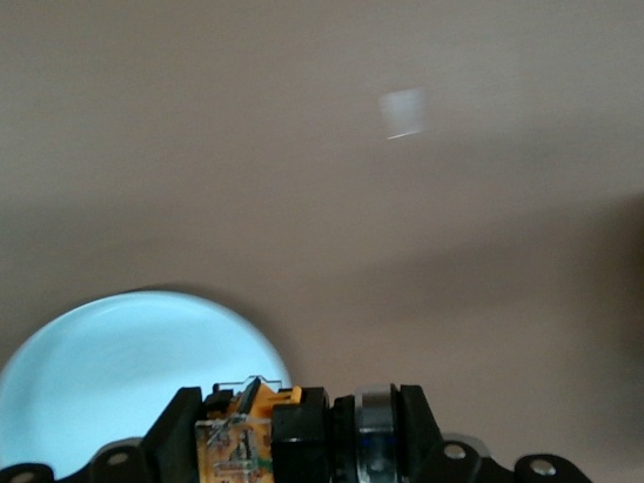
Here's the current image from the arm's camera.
line length the point at [516, 339] to the orange switch at [233, 453]	29 cm
the point at [320, 104] → the point at [386, 141] length	5 cm
the point at [253, 142] camera depth	30 cm
the orange switch at [233, 453] depth	14 cm
range to the point at [268, 201]	31 cm
lens-to-point at [516, 339] distance	37 cm
